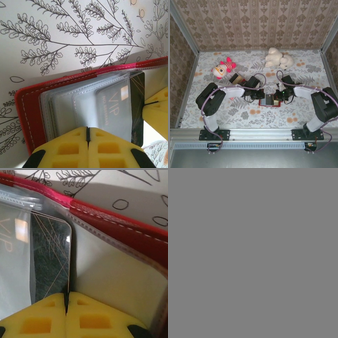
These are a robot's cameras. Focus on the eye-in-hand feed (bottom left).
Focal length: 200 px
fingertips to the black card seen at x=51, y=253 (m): 0.025
